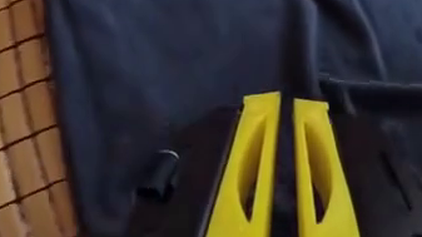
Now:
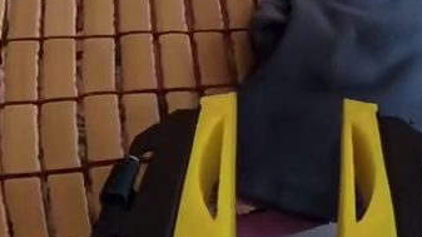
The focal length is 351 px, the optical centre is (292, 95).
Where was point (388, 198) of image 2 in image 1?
moved
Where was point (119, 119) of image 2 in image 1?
hidden
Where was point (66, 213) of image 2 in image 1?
out of view
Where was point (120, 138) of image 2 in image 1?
out of view
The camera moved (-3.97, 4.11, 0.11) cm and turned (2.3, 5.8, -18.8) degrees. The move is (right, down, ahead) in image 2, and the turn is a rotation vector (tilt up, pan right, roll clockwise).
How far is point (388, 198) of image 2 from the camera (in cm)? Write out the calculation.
Match in image 1: it moved, so can't triangulate
Estimated depth ≈ 8.2 cm
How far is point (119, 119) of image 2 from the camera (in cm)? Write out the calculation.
Match in image 1: hidden, so can't triangulate
Estimated depth ≈ 17.4 cm
